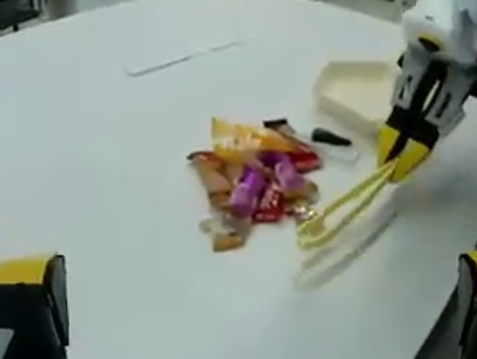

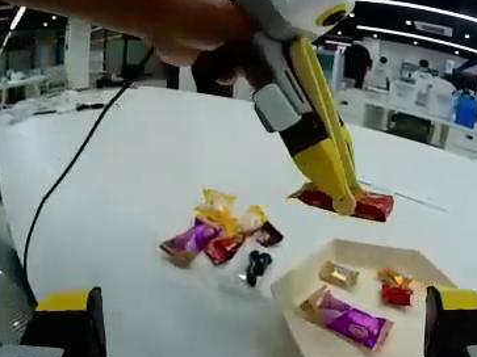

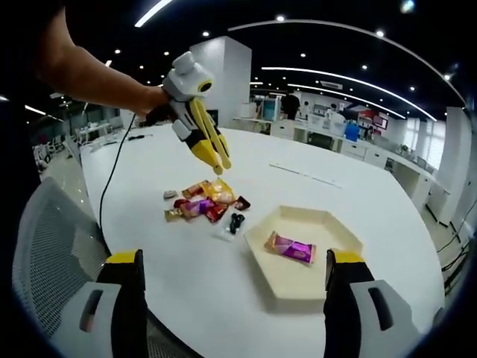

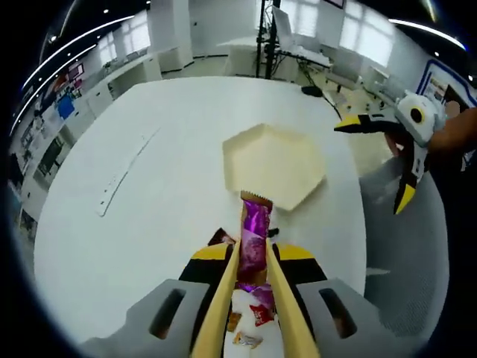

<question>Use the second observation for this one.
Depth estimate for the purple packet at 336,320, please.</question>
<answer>21.6 cm</answer>
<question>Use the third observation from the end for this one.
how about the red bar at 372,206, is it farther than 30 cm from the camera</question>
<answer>no</answer>
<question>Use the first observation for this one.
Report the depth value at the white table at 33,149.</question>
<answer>42.0 cm</answer>
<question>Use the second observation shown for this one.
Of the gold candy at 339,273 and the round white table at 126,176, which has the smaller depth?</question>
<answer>the gold candy</answer>
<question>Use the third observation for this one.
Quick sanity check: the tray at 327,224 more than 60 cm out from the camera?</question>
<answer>no</answer>
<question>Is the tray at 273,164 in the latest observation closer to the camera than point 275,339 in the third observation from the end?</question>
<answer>no</answer>
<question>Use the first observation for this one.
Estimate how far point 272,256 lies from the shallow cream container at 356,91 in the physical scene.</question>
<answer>34.5 cm</answer>
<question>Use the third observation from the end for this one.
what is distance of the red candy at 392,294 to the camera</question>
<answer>24.0 cm</answer>
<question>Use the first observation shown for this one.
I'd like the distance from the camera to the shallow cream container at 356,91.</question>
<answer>52.8 cm</answer>
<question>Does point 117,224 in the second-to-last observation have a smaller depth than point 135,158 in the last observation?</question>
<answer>yes</answer>
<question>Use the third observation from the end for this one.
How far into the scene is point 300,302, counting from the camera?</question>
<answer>25.0 cm</answer>
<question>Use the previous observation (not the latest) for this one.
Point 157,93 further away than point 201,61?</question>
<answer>no</answer>
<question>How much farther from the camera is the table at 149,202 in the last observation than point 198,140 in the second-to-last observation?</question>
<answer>3.9 cm</answer>
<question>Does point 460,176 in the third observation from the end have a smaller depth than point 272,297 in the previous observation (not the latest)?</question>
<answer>no</answer>
